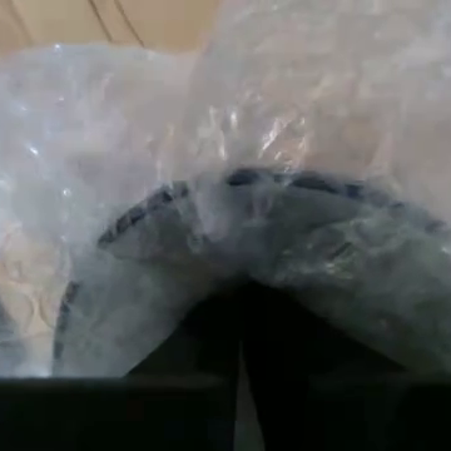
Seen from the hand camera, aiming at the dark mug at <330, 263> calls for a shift up.
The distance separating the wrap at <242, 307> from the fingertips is 21 mm.
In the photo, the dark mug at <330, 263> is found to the right of the gripper.
